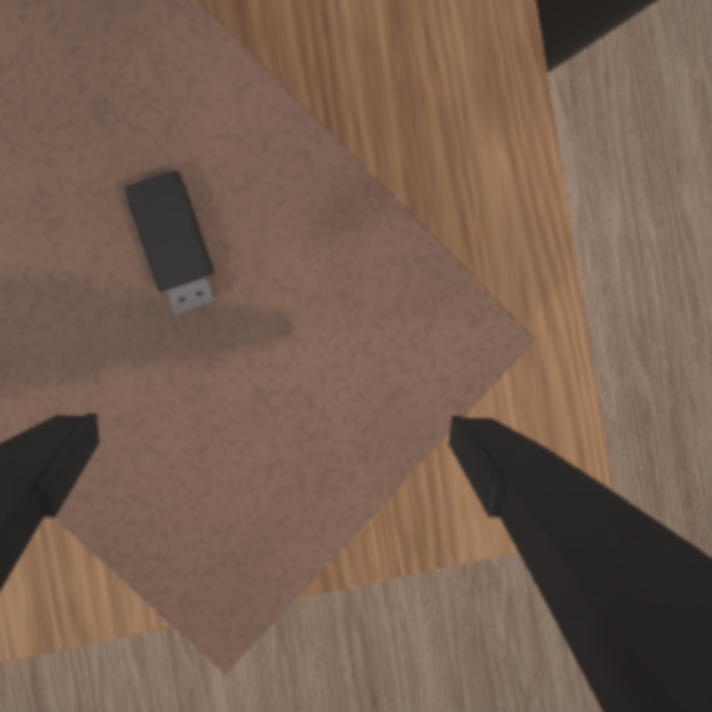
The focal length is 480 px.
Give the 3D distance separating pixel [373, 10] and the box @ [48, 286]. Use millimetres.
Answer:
180 mm
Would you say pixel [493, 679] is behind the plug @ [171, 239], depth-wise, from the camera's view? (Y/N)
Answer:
Y
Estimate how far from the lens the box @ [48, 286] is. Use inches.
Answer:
5.9 in
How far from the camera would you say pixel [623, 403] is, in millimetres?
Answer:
1264 mm
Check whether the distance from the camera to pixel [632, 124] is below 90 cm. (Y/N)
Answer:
N
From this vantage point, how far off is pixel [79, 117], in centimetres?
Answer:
14.0 cm
